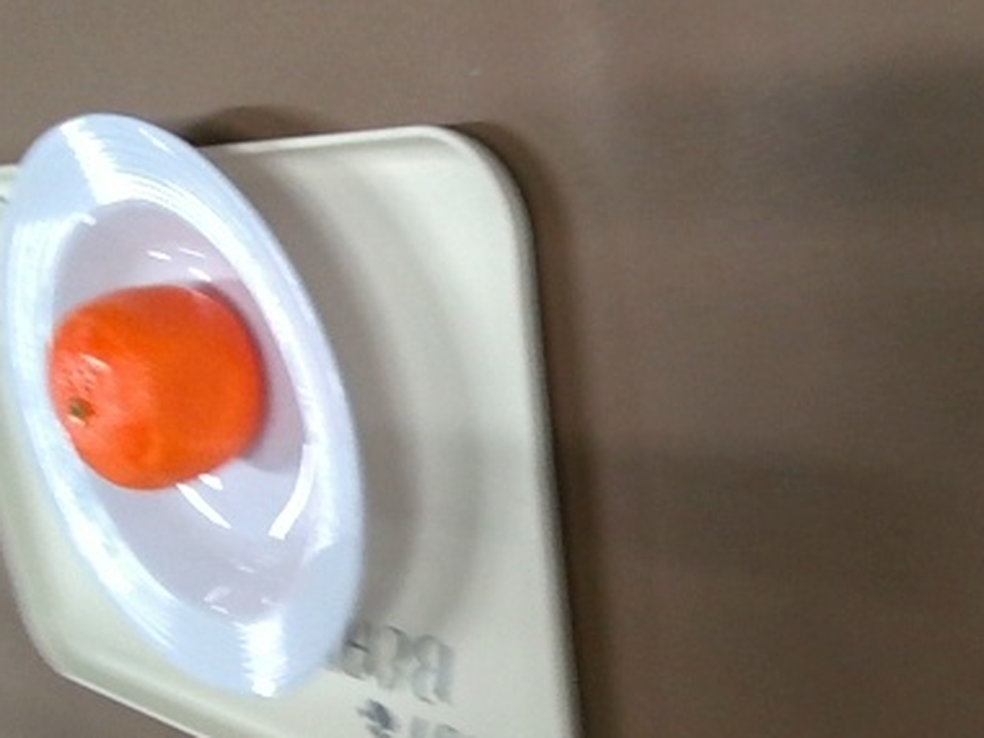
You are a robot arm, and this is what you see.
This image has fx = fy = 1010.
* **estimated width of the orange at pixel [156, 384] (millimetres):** 73
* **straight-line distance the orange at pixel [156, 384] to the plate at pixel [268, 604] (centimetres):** 10.1
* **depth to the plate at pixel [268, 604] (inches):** 15.7
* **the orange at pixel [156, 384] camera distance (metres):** 0.346
